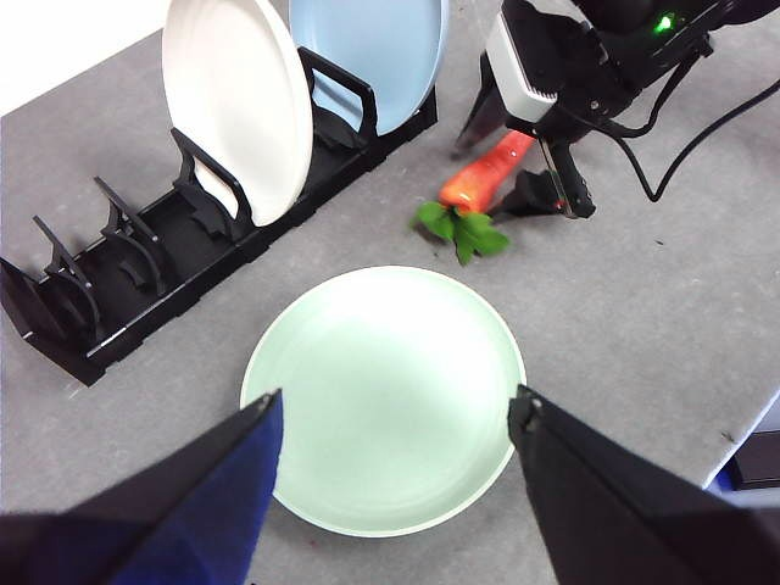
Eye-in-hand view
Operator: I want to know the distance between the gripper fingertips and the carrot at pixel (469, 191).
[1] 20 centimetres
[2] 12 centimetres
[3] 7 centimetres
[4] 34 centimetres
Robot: 4
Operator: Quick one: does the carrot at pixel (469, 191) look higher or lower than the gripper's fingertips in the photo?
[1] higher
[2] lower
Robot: 1
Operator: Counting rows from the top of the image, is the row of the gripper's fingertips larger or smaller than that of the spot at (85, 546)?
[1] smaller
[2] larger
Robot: 1
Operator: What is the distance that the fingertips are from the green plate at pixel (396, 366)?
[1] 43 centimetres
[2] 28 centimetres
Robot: 2
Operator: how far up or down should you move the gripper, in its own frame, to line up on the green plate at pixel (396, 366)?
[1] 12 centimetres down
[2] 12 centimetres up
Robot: 1
